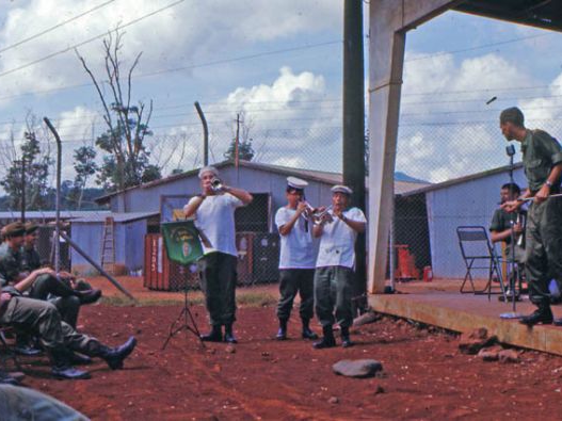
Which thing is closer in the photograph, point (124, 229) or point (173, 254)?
point (173, 254)

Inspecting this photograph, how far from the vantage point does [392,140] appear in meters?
9.65

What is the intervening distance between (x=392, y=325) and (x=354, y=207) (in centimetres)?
159

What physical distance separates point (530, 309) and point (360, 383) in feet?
9.02

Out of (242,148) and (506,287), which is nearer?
(506,287)

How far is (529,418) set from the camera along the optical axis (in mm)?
4630

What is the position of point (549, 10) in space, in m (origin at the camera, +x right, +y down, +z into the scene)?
(3.67, -2.74, 10.02)

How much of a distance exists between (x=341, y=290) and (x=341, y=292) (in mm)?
23

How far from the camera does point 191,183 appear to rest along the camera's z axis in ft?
81.7

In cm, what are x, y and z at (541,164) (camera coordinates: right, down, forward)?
(219, -39, 618)

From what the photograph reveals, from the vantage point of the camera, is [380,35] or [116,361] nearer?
[116,361]

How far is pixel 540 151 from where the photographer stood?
6.17 m

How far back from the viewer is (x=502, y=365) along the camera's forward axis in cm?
645

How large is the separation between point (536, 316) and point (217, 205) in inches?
141

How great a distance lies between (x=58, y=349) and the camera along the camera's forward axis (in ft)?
20.2

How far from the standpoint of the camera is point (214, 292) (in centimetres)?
817

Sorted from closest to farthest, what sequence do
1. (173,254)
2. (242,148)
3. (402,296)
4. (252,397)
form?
(252,397), (173,254), (402,296), (242,148)

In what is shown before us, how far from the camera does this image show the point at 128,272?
2350cm

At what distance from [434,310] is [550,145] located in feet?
9.02

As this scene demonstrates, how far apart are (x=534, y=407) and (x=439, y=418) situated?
745 millimetres

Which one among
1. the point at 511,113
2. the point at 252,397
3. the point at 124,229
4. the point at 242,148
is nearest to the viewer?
the point at 252,397

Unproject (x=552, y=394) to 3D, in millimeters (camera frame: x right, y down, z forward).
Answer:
(1959, 1329, 5290)

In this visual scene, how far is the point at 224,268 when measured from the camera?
820 cm
